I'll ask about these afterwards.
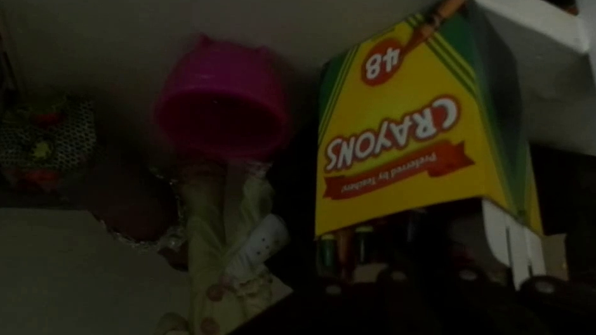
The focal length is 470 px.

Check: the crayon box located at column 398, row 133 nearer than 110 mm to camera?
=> nope
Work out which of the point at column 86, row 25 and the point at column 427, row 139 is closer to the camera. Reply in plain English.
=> That would be the point at column 427, row 139.
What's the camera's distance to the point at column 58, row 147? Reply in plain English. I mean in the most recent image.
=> Its depth is about 223 mm.
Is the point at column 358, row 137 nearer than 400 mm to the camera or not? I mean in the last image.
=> yep
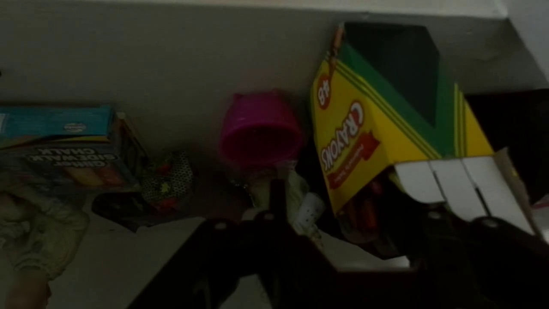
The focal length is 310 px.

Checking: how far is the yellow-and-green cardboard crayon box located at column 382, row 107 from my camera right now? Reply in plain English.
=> I'd estimate 147 mm.
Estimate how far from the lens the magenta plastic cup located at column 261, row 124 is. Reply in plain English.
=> Estimated at 195 mm.
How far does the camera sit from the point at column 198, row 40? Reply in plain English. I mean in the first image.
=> About 208 mm from the camera.
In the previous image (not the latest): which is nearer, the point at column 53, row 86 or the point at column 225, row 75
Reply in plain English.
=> The point at column 225, row 75 is nearer the lens.
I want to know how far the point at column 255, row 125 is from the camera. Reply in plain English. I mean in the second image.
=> Around 194 mm.
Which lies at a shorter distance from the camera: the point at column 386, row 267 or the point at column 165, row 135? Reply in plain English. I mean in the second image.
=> That would be the point at column 165, row 135.
